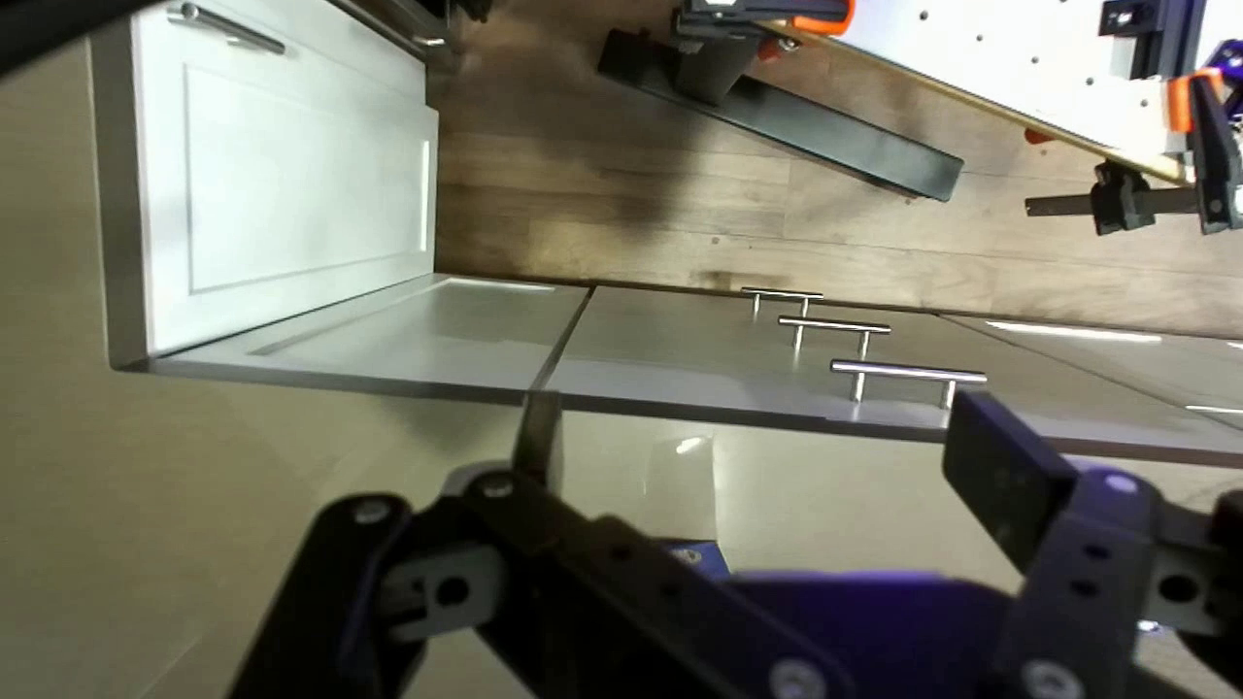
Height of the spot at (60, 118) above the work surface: 0.0 centimetres.
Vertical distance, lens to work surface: 46.4 centimetres.
